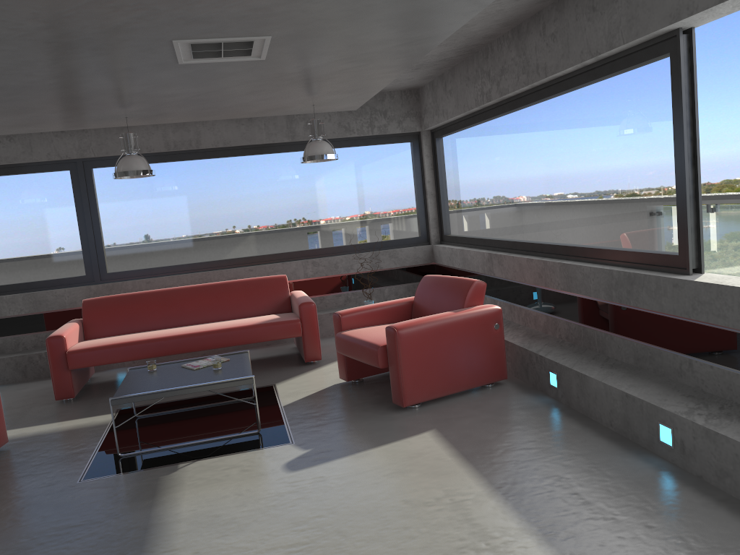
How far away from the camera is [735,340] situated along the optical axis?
11.6ft

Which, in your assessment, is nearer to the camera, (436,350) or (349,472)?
(349,472)

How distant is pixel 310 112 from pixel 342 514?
15.4 feet

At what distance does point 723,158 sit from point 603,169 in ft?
49.5

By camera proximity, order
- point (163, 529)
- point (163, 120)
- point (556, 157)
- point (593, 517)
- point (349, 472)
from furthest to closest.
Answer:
point (163, 120)
point (556, 157)
point (349, 472)
point (163, 529)
point (593, 517)

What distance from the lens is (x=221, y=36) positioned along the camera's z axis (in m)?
3.67

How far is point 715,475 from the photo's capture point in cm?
328

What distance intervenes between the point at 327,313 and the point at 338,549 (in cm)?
501

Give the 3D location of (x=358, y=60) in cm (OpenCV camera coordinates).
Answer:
(-9, -157, 464)

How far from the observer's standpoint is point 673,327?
403 cm

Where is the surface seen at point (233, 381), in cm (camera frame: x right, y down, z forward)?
(-99, 76, 468)

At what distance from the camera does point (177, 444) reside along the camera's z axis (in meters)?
4.72

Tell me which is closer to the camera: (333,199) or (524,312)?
(524,312)

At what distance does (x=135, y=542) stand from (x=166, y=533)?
0.51 feet

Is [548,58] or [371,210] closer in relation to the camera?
[548,58]

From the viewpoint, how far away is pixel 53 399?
20.7ft

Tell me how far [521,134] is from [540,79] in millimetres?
884

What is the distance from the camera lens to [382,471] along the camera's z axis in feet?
12.7

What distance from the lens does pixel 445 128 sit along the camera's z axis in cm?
789

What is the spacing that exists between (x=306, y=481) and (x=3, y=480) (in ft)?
7.12

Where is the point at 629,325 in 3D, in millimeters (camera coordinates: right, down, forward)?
(1813, 336, 4484)

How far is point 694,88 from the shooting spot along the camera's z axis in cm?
388

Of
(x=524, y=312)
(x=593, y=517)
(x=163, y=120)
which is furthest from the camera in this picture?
(x=163, y=120)
